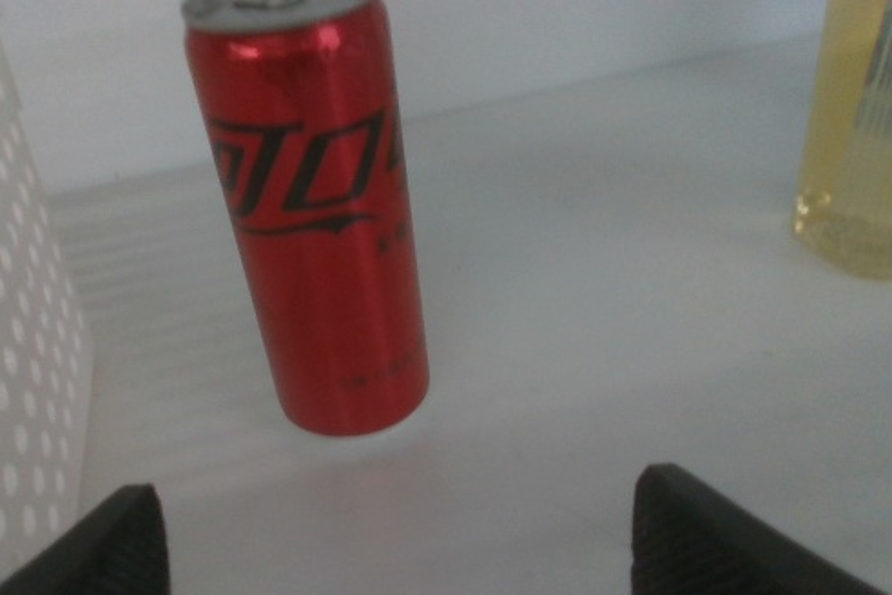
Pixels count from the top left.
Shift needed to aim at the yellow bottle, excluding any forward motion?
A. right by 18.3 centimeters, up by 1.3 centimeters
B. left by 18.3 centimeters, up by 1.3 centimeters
A
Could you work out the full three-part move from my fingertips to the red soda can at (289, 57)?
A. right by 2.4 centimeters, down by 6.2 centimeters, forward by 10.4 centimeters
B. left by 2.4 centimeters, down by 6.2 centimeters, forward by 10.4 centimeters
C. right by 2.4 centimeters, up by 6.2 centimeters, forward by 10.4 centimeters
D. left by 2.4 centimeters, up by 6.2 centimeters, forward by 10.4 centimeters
D
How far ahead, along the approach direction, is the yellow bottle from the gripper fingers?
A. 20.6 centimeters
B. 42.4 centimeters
A
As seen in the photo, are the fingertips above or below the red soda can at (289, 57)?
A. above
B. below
B
